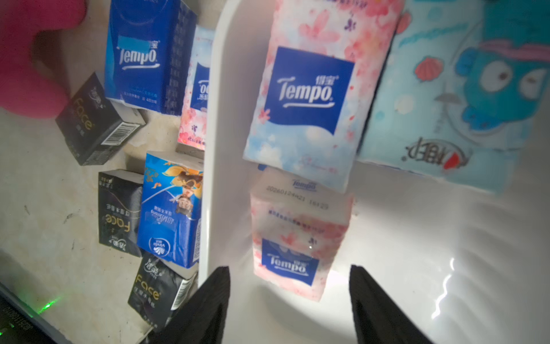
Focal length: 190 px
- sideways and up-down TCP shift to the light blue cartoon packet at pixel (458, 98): 6.3cm right, then 7.8cm up
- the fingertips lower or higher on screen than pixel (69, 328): higher
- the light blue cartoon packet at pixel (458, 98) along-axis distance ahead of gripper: 1.1cm
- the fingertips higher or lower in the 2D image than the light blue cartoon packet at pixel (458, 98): lower
